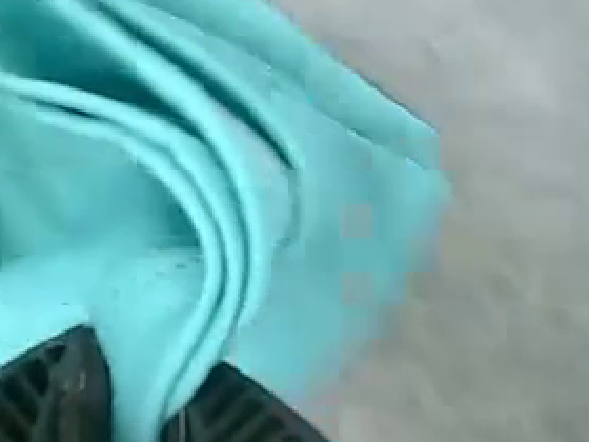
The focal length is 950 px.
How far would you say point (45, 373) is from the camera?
0.389 ft

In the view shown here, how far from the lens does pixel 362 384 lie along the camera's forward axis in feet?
0.84

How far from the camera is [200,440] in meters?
0.11

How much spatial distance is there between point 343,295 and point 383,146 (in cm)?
4.0

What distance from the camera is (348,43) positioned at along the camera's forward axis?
0.25m

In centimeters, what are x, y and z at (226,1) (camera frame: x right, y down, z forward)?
(-1.7, -5.5, 23.4)

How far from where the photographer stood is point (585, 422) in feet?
0.90

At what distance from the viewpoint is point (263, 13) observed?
0.24 m

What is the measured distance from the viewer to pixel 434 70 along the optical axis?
25.4 centimetres

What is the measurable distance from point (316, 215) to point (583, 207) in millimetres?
80

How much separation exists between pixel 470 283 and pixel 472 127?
0.137ft

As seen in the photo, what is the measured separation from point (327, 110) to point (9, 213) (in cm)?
8.6

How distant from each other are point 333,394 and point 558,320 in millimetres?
66

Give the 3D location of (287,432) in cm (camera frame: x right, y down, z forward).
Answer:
(-0.1, 2.4, 11.0)

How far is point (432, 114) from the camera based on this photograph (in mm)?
255

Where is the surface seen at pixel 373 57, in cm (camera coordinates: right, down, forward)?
(2.0, -4.2, 24.9)

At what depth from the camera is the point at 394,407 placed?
25.9 cm
